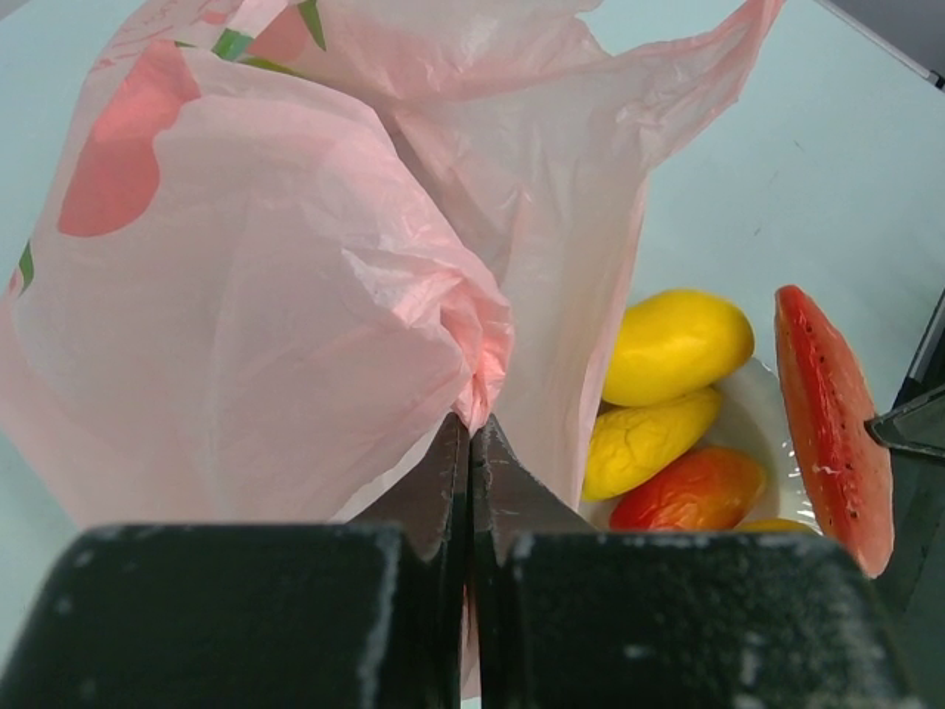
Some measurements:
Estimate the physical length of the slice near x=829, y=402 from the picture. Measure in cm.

Somewhere around 15.1 cm.

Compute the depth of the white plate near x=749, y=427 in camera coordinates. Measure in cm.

Its depth is about 39.1 cm.

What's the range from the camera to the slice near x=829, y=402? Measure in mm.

Somewhere near 299 mm.

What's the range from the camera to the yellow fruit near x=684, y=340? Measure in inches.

It's about 13.1 in away.

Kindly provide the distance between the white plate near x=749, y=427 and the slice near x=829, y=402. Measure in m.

I get 0.095 m.

